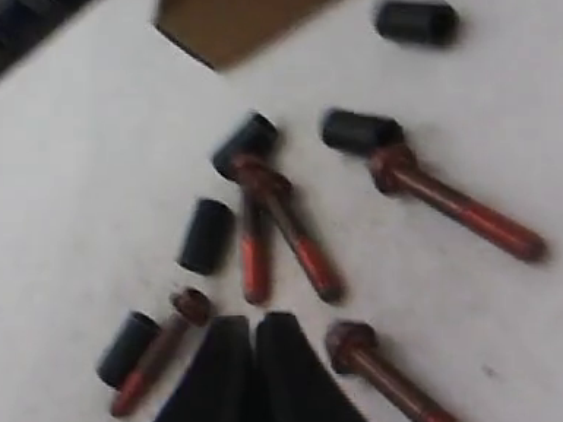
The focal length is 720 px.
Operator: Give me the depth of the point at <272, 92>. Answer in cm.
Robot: 38.3
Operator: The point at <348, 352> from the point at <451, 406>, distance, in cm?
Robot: 3.9
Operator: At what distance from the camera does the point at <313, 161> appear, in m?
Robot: 0.336
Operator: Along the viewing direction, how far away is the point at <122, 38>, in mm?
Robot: 558
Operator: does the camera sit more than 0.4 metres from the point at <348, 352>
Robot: no
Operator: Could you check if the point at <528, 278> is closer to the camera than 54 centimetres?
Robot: yes
